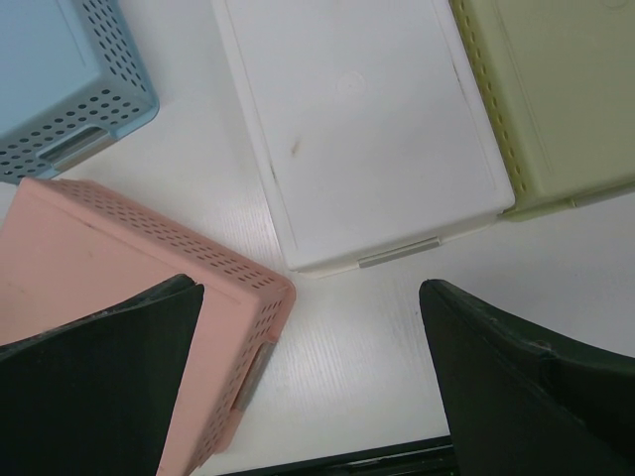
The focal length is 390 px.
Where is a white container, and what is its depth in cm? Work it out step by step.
Position in the image: (375, 149)
Edge pixels: (252, 143), (474, 81)
Apparent size = √((474 - 252)² + (143 - 81)²) = 230 px
Real size ≈ 18.8 cm
Distance = focal length · real size / apparent size = 390 · 18.8 / 230 = 31.9 cm
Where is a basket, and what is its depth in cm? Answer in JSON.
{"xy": [82, 247], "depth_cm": 35.5}
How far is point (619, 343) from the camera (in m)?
0.361
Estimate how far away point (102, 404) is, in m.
0.080
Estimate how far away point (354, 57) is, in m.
0.322
